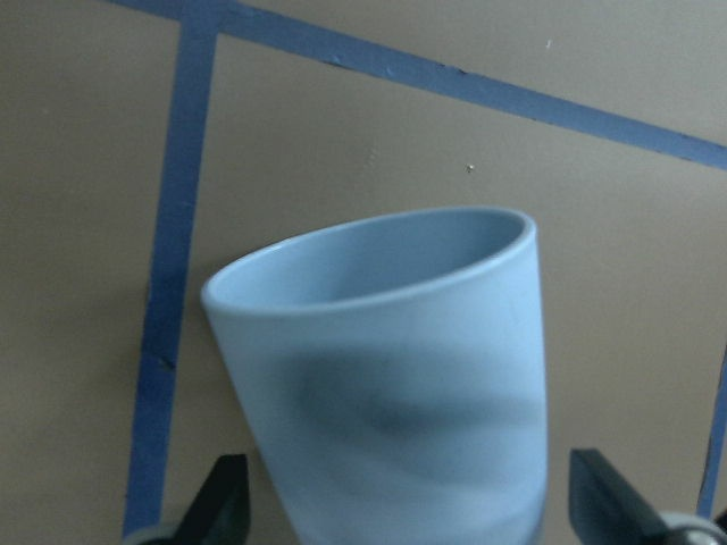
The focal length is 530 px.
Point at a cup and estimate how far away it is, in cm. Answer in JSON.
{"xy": [398, 385], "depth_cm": 13.1}
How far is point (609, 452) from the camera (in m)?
0.201
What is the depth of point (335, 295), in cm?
16.0
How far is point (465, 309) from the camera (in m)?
0.137
